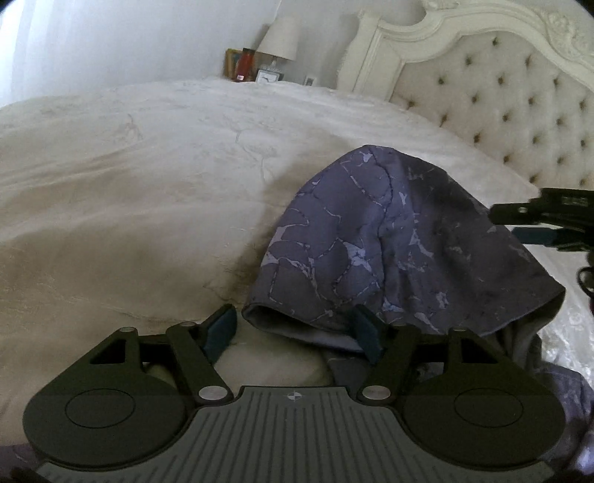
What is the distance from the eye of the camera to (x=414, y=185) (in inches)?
8.42

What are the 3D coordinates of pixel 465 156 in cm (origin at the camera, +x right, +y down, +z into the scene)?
(52.6, -28.1, 68.6)

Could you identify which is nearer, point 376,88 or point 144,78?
point 144,78

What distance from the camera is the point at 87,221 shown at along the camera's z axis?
0.407 ft

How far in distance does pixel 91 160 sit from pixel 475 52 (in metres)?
1.276

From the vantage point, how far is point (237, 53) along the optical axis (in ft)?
3.490

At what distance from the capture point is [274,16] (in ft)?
3.599

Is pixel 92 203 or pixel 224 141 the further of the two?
pixel 224 141

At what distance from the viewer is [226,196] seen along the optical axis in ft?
0.604

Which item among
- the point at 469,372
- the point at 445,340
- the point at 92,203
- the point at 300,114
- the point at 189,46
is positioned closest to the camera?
the point at 469,372

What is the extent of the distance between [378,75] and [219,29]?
2.520ft

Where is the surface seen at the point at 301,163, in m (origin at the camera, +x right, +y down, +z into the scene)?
(0.009, -0.087, 0.270)

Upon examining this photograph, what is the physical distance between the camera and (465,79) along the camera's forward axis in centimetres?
79.3

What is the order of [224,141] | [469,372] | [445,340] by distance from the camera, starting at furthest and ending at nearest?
[224,141]
[445,340]
[469,372]

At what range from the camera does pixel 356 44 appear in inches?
39.01

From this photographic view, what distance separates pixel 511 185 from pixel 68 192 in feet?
3.264

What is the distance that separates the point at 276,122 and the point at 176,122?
0.143 meters

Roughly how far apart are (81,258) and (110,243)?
1.8 centimetres

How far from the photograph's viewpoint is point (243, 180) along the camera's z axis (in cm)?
20.8

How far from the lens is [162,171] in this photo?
18.5 cm

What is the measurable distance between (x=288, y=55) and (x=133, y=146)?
1277mm

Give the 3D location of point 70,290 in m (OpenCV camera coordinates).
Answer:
(-0.106, 0.019, 0.099)

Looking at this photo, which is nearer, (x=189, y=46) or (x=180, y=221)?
(x=180, y=221)
